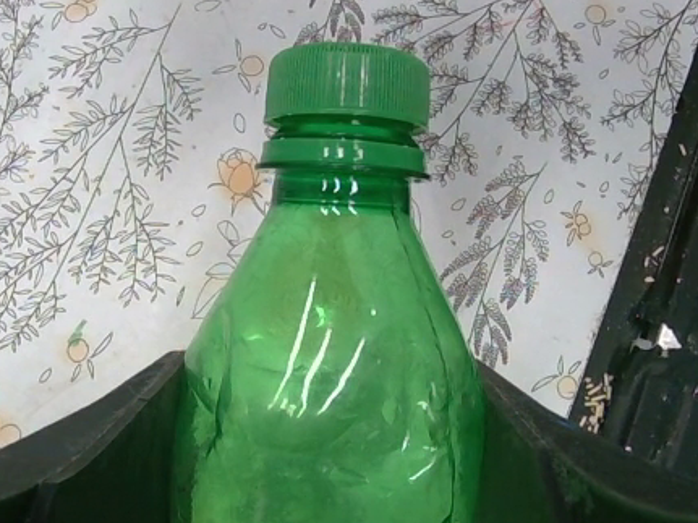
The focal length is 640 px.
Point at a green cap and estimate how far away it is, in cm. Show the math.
Position in the image: (318, 78)
Edge pixels: (268, 81), (430, 86)
Size in pixels = sqrt((430 - 268)^2 + (86 - 81)^2) = 162 px
Real size: about 2.9 cm
Depth = focal length * real size / size in pixels = 640 * 2.9 / 162 = 11.5 cm
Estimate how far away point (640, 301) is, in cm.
25.1
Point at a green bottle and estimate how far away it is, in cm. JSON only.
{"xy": [332, 418], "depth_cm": 9.7}
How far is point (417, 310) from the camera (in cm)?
10.6
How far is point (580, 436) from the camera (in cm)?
9.7
